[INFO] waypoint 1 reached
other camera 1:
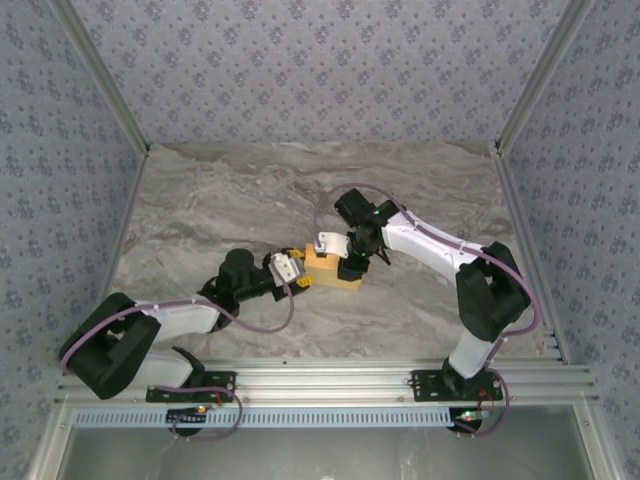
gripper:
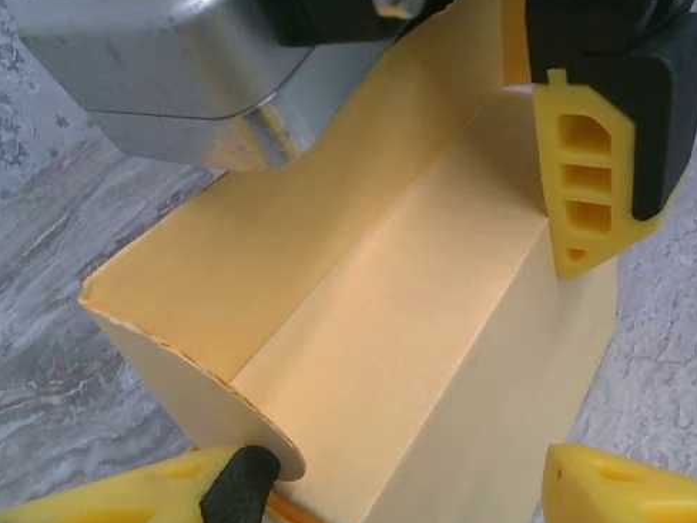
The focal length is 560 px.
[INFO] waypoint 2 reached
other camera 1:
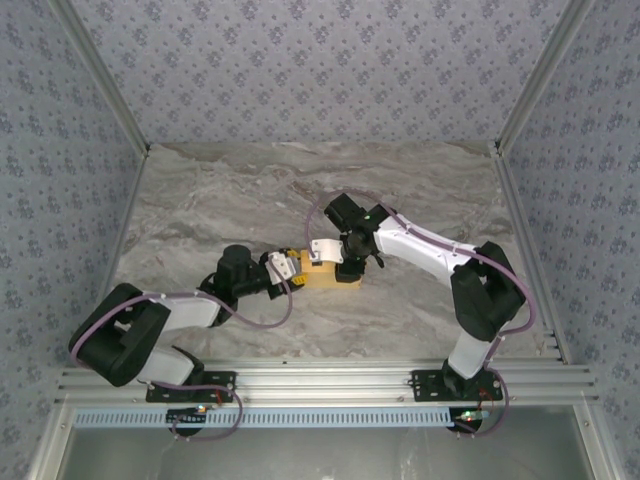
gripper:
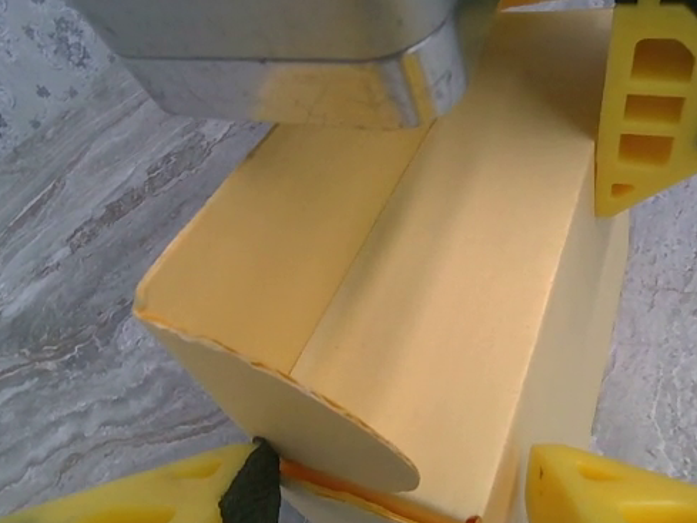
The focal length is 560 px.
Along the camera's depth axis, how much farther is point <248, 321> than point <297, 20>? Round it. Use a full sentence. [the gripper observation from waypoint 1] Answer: Point <248, 321> is farther from the camera than point <297, 20> by 2 inches.
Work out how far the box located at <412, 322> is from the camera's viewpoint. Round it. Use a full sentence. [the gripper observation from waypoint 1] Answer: The camera sees the box located at <412, 322> at a depth of 5 inches.
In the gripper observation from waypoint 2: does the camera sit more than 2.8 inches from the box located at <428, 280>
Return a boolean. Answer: True
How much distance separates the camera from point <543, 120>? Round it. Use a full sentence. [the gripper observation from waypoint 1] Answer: In camera coordinates, point <543, 120> has a depth of 4 inches.
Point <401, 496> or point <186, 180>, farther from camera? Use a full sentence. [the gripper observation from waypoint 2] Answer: Between point <186, 180> and point <401, 496>, the one that lies farther from the camera is point <186, 180>.
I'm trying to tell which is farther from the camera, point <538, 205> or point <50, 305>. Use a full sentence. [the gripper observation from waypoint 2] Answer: Of point <538, 205> and point <50, 305>, the more remote from the camera is point <50, 305>.
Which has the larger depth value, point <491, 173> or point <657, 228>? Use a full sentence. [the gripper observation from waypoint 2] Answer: Of point <491, 173> and point <657, 228>, the one sitting further away is point <657, 228>.
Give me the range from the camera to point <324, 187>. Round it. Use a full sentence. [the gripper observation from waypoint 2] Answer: Point <324, 187> has a depth from the camera of 4 inches.
